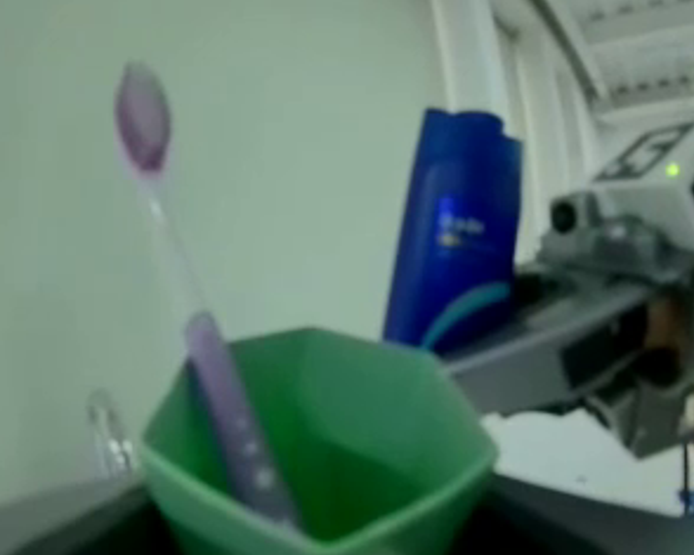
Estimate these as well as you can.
The green cup seen at (319,464) or the spot at pixel (142,223): which one is nearer the camera? Use a full sentence.
When the green cup seen at (319,464) and the spot at pixel (142,223) are compared by distance to the camera, the closer is the green cup seen at (319,464).
Quick one: depth of the spot at pixel (326,386)? Use a full sentence.
Looking through the camera, the spot at pixel (326,386) is about 3.9 inches away.
Taking 200 inches as the threshold, is the spot at pixel (522,36) beyond it from the camera? True or false?
false
How far is it from the spot at pixel (171,294) over to the green cup seen at (319,464)? Use a full sentence.
From the spot at pixel (171,294) to the green cup seen at (319,464) it is 23.2 inches.
Give the depth of the spot at pixel (171,294) relative to the camera. Use a full sentence.
The camera depth at the spot at pixel (171,294) is 23.7 inches.
the depth at the spot at pixel (38,178)? Use a full sentence.
As far as I can tell, the spot at pixel (38,178) is 17.3 inches from the camera.
What depth does the camera see the spot at pixel (185,409) at? Use a full sentence.
The range from the camera to the spot at pixel (185,409) is 3.0 inches.
